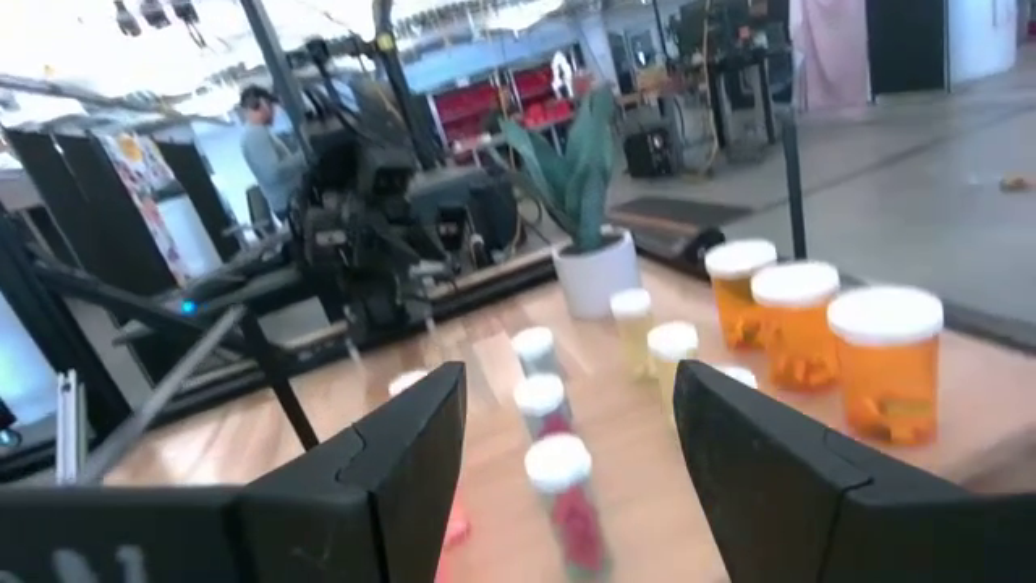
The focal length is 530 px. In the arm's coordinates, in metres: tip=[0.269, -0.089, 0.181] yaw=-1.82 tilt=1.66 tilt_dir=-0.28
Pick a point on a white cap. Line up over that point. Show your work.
White cap: pixel (883, 314)
Spot straight below the gripper: below the image
Offset right in the image: about 0.148 m
Offset up in the image: about 0.137 m
Image right, in the arm's axes = (cos(yaw), sin(yaw)) = (cos(-1.82), sin(-1.82)) = (-0.247, -0.969)
Image up, in the arm's axes = (-sin(yaw), cos(yaw)) = (0.969, -0.247)
Move = offset right * image right + offset up * image up = 0.148 * (-0.247, -0.969) + 0.137 * (0.969, -0.247) = (0.096, -0.177) m
New position = tip + move = (0.269, -0.089) + (0.096, -0.177) = (0.365, -0.266) m
Length of the move = sqrt(0.096^2 + (-0.177)^2) = 0.201 m
Already lined up (within 0.02 m)? 0.201 >= 0.02, so no
